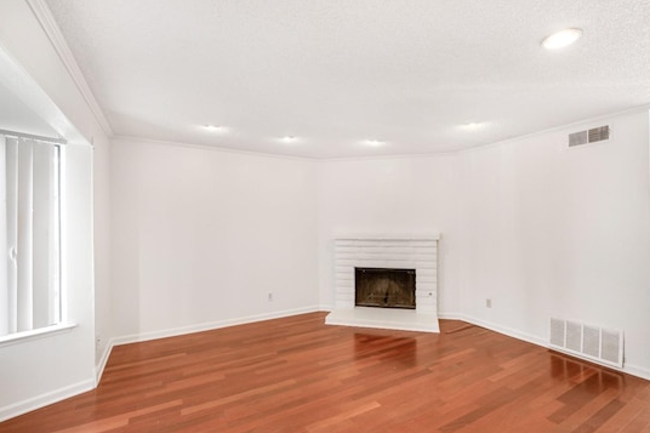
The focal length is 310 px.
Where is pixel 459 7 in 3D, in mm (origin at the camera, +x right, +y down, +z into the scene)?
(659, -1011, 1513)

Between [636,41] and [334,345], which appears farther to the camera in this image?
[334,345]

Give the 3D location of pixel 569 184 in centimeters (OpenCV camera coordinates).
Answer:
(268, -34, 325)

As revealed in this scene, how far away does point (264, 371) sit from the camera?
119 inches

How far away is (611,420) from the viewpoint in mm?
2066

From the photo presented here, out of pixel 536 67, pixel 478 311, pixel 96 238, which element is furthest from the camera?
pixel 478 311

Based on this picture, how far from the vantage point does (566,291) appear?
3.24 metres

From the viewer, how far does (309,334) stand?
4.02 meters

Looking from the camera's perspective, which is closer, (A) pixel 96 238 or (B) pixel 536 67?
(B) pixel 536 67

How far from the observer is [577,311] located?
314 centimetres

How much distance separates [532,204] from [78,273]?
187 inches

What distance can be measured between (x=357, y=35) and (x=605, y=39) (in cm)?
142

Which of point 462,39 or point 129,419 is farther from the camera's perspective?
point 129,419

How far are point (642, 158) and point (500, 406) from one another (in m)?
2.59

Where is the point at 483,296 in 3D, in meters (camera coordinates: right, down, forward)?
(2.24, 1.13, 4.21)

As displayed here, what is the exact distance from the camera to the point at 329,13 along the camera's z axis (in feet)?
5.28

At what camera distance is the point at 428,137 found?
3.89 metres

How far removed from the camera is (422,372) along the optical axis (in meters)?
2.88

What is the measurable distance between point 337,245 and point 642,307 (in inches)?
142

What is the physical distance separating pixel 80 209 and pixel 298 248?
110 inches

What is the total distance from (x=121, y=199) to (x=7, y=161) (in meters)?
1.32

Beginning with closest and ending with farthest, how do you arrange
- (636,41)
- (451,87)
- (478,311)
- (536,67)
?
(636,41)
(536,67)
(451,87)
(478,311)

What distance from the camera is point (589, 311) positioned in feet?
9.98
